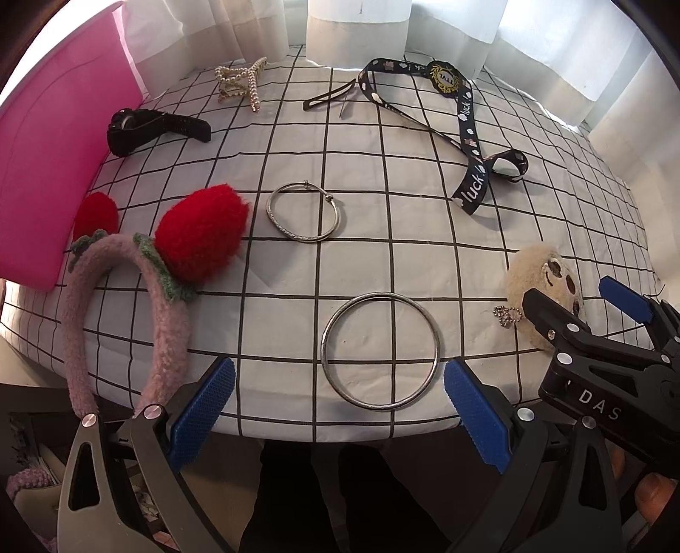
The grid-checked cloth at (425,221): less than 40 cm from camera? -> Yes
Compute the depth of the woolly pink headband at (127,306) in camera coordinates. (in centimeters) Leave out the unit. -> 15.2
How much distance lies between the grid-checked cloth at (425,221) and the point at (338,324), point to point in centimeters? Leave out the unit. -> 9.4
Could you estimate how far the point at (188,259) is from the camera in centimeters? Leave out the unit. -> 13.2
